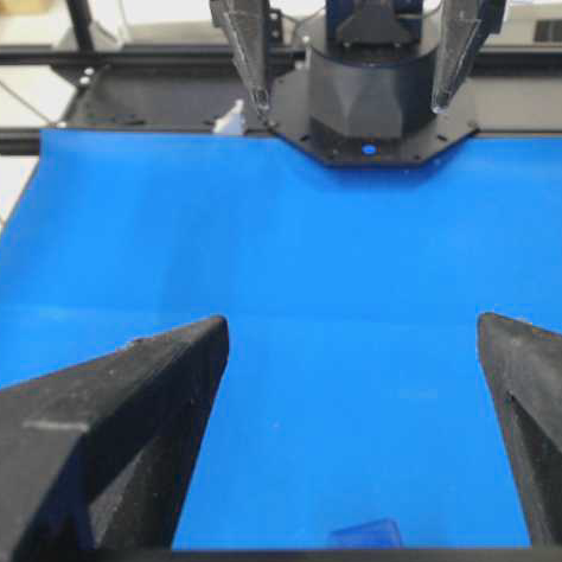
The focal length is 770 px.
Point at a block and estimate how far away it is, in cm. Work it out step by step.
Location: (368, 535)
Edge pixels: (329, 534), (399, 532)
Span in the image = √((399 - 329)² + (534 - 532)²) = 70 px
Real span ≈ 3.8 cm
Depth = focal length · real span / span in the image = 770 · 3.8 / 70 = 41.8 cm
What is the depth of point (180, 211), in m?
0.659
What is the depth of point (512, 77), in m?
0.803
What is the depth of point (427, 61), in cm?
67.3
